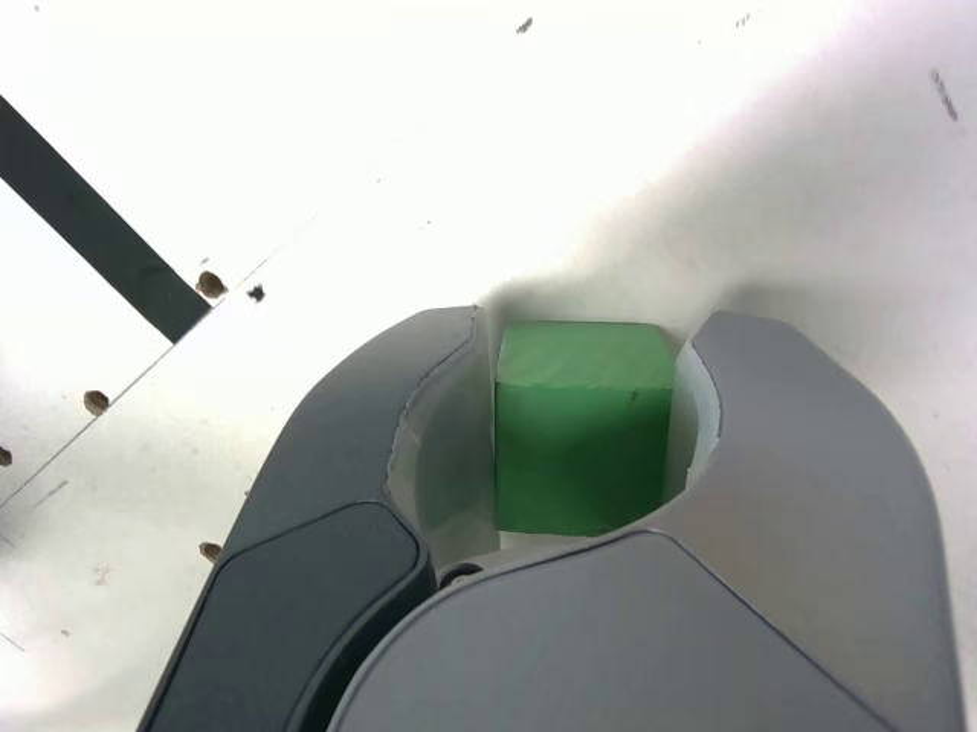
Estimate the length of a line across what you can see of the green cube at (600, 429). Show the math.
Actual size ~ 3.5 cm
Edge pixels: (494, 425), (667, 432)
Apparent size = sqrt((667 - 494)**2 + (432 - 425)**2) = 173 px
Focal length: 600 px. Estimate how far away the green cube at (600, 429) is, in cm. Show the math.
Depth = focal length * actual size / apparent size = 600 * 3.5 / 173 = 12.1 cm
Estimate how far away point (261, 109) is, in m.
0.15
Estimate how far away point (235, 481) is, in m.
0.20
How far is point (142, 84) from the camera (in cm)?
15.4
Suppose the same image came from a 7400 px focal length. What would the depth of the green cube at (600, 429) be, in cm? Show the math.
Depth = focal length * actual size / apparent size = 7400 * 3.5 / 173 = 149.7 cm
